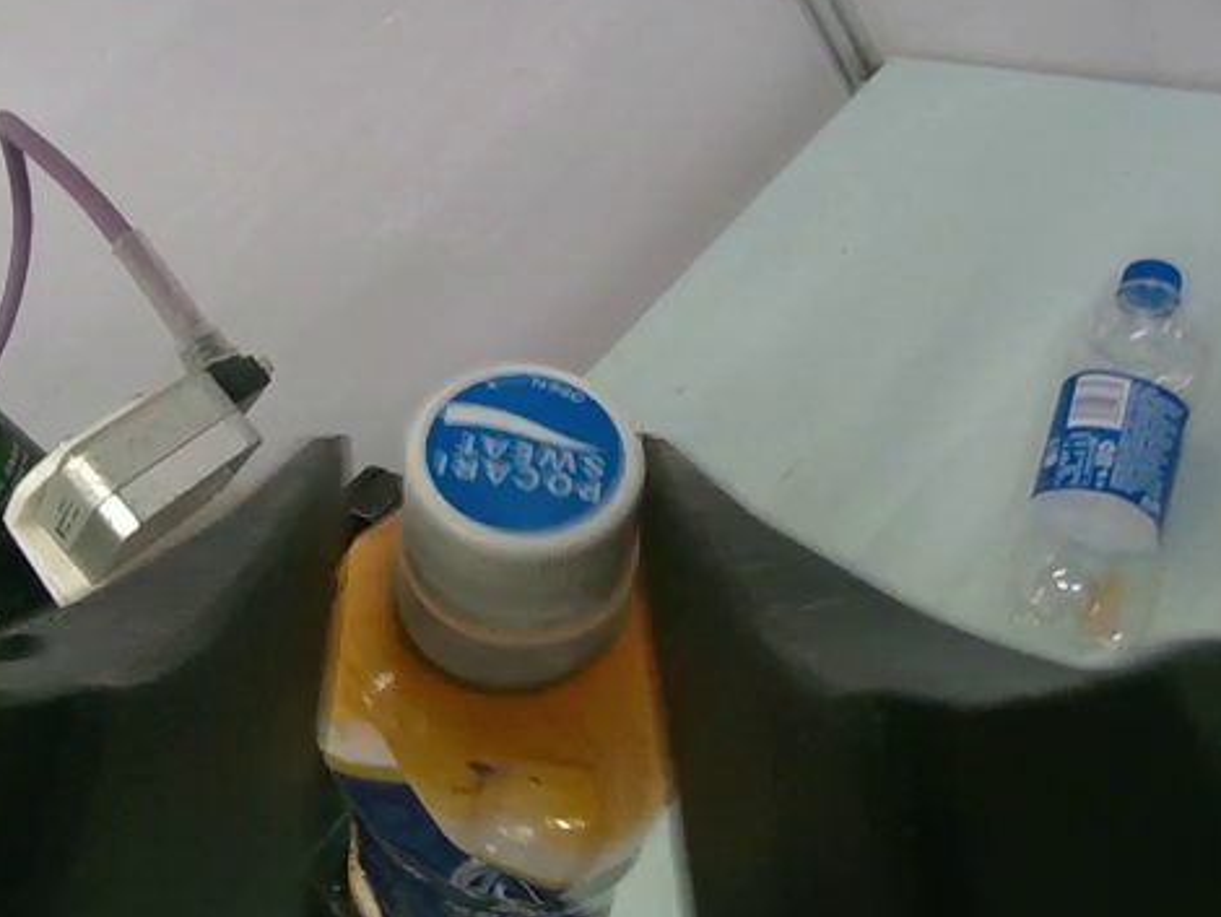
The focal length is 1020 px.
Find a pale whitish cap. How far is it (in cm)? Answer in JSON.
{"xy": [523, 466], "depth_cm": 12.1}
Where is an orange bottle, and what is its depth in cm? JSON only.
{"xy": [489, 733], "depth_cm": 13.3}
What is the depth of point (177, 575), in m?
0.094
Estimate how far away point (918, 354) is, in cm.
69.1
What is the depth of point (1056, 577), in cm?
49.0
